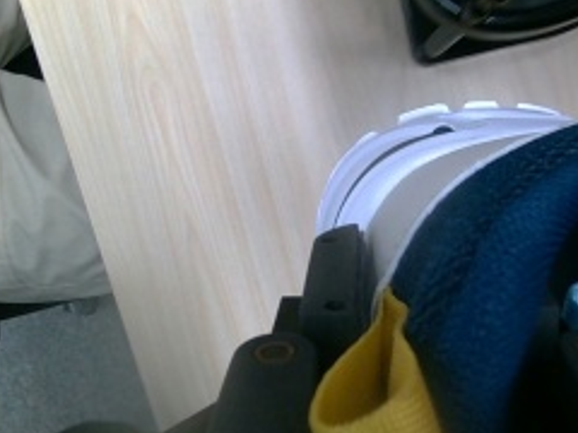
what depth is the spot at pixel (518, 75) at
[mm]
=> 393 millimeters.
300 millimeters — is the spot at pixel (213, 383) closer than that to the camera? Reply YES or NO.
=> NO.
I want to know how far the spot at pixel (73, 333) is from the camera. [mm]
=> 1087 millimeters.
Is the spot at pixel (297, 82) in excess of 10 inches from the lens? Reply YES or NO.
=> YES.
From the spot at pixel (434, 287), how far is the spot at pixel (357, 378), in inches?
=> 0.7 inches.
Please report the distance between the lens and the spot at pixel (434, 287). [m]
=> 0.073 meters.
